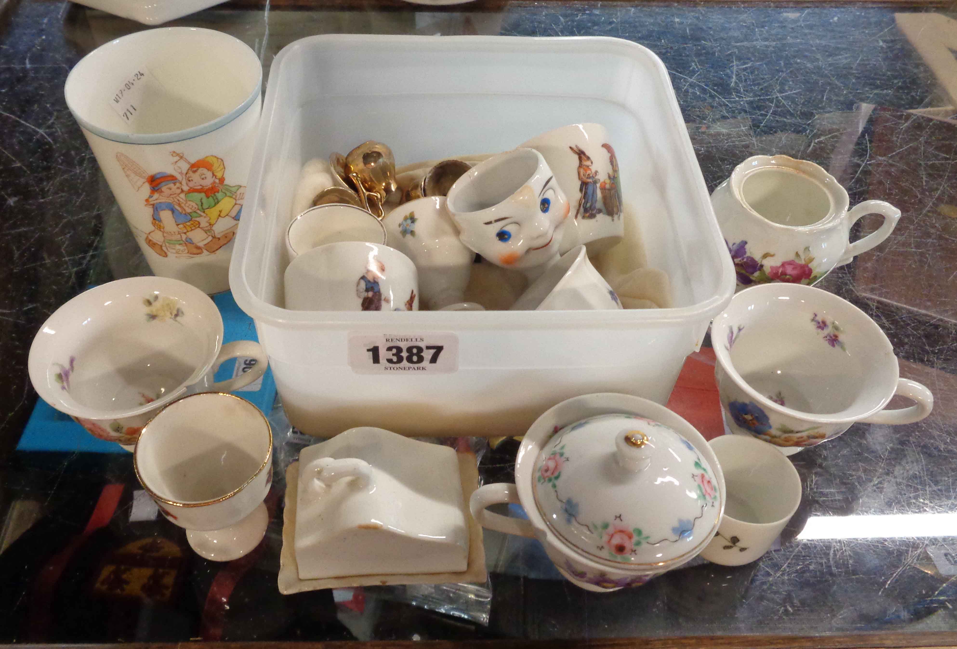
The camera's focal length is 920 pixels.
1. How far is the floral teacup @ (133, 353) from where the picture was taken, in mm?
377mm.
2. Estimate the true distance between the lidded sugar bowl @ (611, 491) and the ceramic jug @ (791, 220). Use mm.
202mm.
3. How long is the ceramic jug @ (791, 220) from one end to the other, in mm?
77mm.
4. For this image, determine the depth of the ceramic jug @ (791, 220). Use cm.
43.7cm.
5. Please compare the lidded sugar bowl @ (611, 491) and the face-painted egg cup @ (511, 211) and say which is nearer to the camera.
The lidded sugar bowl.
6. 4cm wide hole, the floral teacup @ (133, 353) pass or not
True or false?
False.
